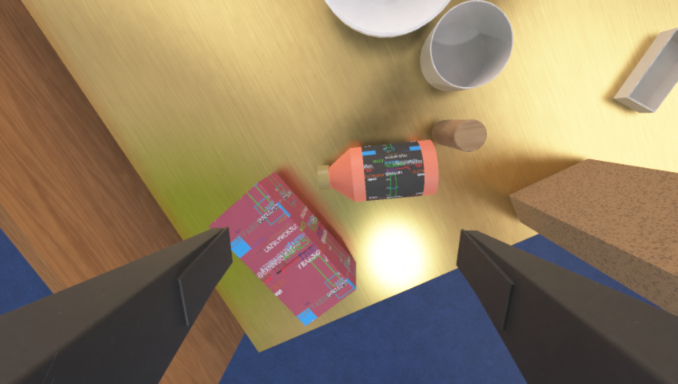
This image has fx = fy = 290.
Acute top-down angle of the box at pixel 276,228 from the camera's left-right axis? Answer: 50°
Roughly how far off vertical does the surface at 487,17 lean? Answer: 2°
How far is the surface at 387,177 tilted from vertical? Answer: 90°
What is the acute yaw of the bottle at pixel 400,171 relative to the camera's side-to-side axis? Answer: 6°
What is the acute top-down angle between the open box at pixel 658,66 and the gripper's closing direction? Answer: 64°
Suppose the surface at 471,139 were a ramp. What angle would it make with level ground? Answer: 0°
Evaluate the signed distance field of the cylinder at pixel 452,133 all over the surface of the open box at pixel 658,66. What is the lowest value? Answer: 18 cm
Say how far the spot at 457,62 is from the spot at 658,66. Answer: 23 cm
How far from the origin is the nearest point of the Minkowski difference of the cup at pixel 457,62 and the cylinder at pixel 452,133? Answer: 3 cm
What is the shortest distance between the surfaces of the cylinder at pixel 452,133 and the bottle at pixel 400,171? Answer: 1 cm
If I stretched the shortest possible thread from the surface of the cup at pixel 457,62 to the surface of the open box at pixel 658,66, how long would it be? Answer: 16 cm
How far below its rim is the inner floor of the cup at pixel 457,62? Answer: 5 cm
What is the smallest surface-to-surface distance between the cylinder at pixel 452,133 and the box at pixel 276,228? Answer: 18 cm
